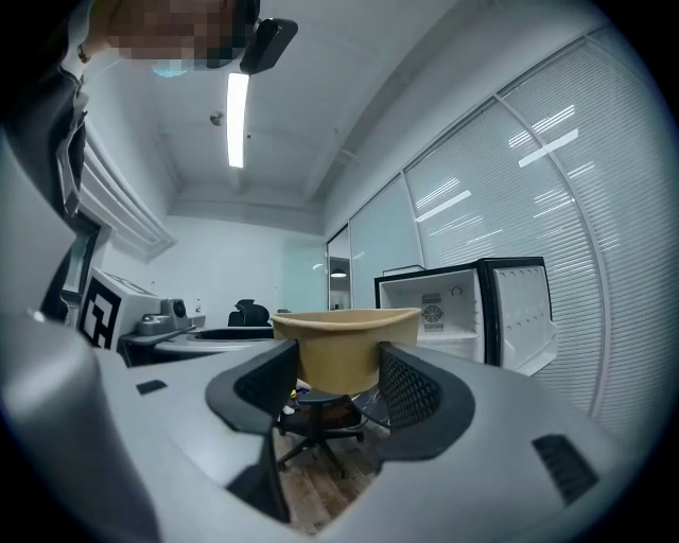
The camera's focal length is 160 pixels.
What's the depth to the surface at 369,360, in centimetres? ~8.9 cm
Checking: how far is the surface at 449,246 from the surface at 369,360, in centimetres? ~121.6 cm
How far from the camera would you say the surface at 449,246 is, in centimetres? ~101.2 cm
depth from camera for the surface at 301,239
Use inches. ~114.1 in
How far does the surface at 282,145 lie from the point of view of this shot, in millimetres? ~1998 mm
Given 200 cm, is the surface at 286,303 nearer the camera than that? no
